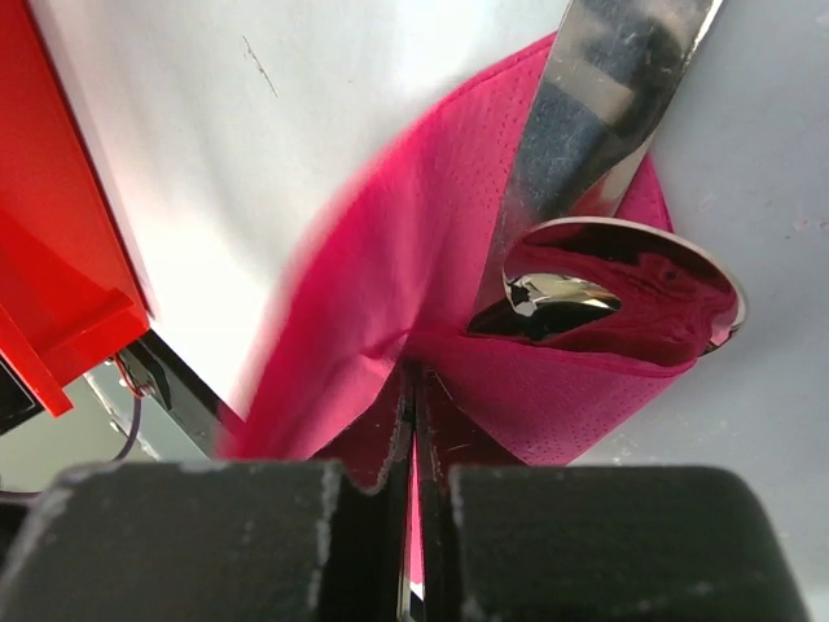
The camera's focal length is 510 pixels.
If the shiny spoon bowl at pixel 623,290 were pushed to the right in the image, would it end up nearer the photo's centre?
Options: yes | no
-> no
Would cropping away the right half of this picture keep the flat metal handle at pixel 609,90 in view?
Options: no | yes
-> no
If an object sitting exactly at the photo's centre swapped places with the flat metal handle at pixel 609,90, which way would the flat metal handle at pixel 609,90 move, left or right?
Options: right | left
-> left
